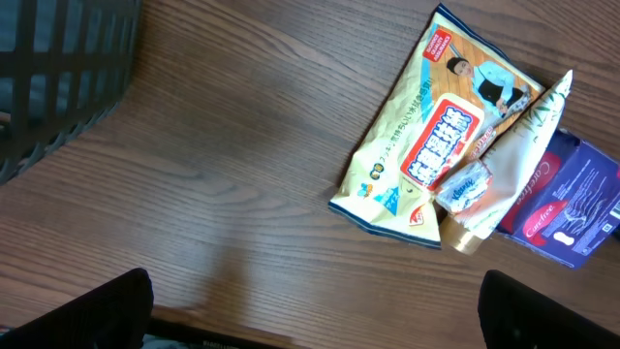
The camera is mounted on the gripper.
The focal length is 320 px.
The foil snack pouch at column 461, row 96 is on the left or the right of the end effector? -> Right.
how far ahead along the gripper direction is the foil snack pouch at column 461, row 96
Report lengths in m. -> Roughly 0.255 m.
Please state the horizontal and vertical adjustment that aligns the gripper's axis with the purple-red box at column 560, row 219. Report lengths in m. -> It's 0.283 m right and 0.129 m down in the gripper's frame.
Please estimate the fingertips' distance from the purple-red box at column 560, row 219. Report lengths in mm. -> My estimate: 385 mm.
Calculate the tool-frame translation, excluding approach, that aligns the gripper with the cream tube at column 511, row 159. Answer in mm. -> The sideways and vertical offset from the gripper's axis to the cream tube at column 511, row 159 is 212 mm right and 59 mm down.
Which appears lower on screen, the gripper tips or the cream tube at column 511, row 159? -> The gripper tips are lower in the 2D image.
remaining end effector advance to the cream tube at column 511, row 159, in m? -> Around 0.236 m to go.
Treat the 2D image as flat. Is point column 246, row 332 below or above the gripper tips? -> In the 2D image, point column 246, row 332 is below the gripper tips.
